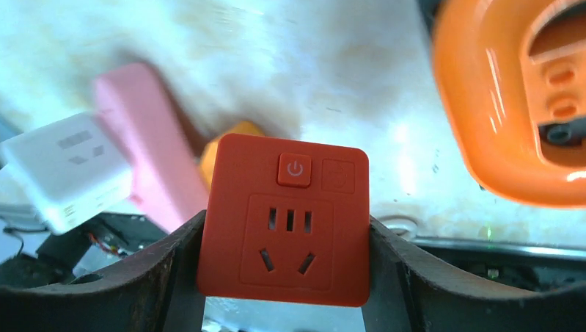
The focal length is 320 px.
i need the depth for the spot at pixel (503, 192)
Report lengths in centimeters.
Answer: 16.6 centimeters
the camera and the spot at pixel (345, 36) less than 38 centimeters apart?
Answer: yes
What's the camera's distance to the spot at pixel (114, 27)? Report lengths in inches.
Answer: 7.8 inches
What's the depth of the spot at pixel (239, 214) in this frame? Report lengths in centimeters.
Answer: 11.1 centimeters
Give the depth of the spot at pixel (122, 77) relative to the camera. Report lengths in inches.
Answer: 7.7 inches
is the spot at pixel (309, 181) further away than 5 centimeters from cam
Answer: yes
